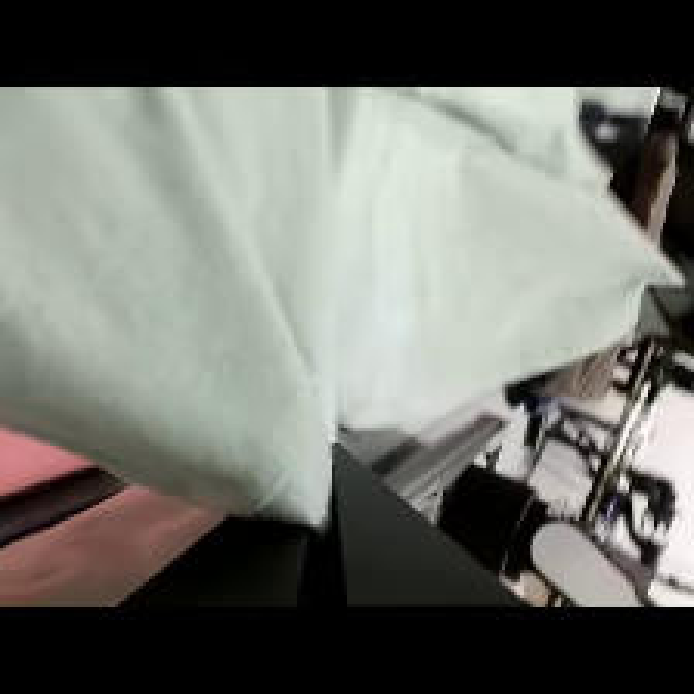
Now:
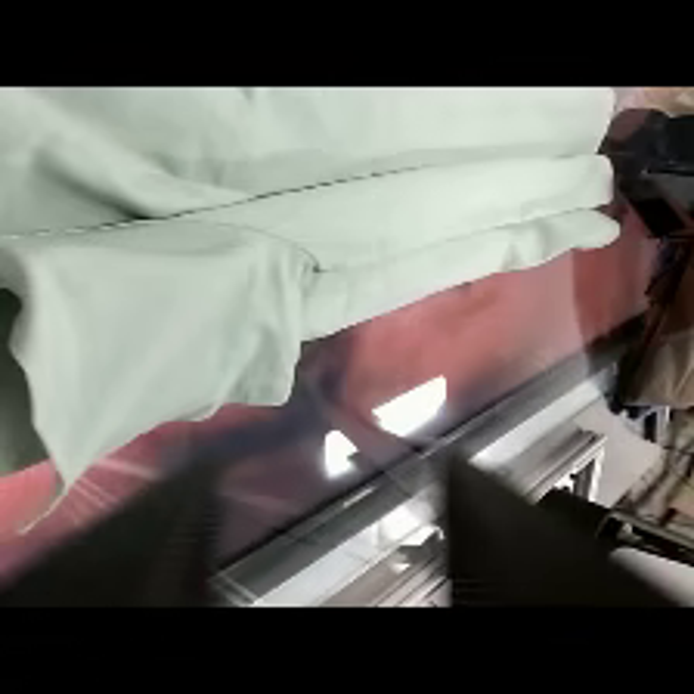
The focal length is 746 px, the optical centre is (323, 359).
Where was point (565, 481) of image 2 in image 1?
[481, 458]
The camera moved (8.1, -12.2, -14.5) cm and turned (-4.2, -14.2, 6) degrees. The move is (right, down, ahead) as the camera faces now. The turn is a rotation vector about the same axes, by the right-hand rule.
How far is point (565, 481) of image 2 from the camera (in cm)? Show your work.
In image 1: (481, 458)
Lens distortion: small
Without the rotation = (481, 458) rotated by (4.2, 14.2, -6) degrees = (695, 380)
Shift in x = 695 - 565 = 130 px
Pixels from centre = 695 - 323 = 372 px
Depth = (focal length * move right - pixels from centre * move ahead) / shift = (746 * 8.1 - 372 * (-14.5)) / 130 = (6042.6 - (-5394)) / 130 = 11436.6 / 130 = 88.0 cm
